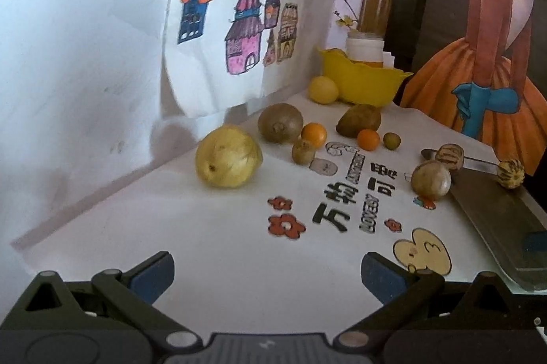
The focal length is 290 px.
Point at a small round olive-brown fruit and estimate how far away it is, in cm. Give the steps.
Position in the image: (303, 152)
Edges: (300, 165), (306, 140)
Apparent span = √((306 - 300)² + (165 - 140)²) = 26 px
Actual span ≈ 2.9 cm
Depth = focal length · actual span / apparent span = 290 · 2.9 / 26 = 32.3 cm
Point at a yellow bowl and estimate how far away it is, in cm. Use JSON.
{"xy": [360, 83], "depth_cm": 55.1}
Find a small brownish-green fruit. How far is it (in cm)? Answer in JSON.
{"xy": [391, 140], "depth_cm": 42.0}
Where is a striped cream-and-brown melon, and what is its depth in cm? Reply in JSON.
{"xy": [510, 170], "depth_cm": 35.2}
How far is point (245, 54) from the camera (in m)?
0.345
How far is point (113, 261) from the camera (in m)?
0.169
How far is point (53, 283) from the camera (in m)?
0.072
